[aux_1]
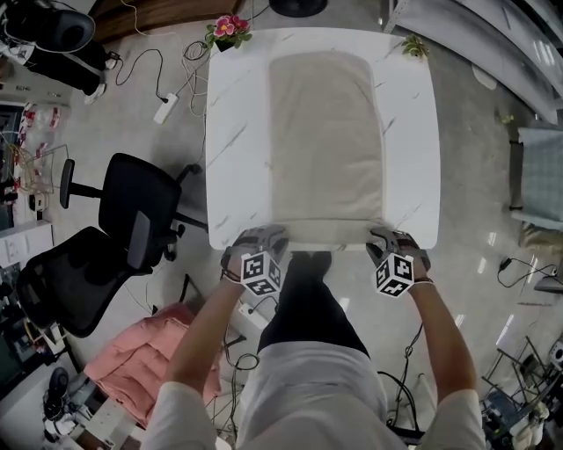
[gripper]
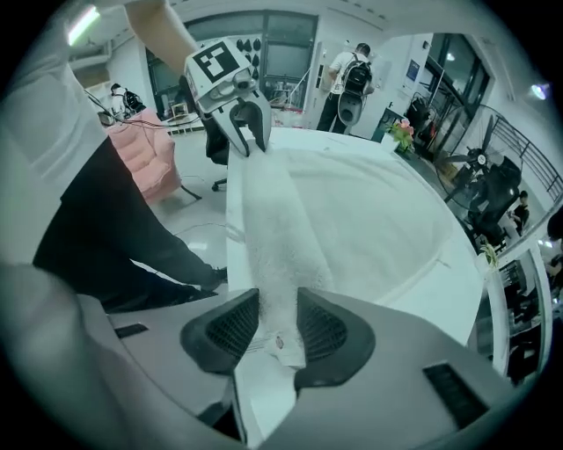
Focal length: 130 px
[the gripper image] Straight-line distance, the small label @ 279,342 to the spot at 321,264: nine centimetres.
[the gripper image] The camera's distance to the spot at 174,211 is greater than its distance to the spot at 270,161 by seventy-nine centimetres.
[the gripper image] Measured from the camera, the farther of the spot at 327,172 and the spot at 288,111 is the spot at 288,111.
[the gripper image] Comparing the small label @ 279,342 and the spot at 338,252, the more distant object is the spot at 338,252.
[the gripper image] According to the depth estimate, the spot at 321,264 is fourteen centimetres from the camera.
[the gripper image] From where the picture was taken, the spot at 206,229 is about ninety-eight centimetres away.
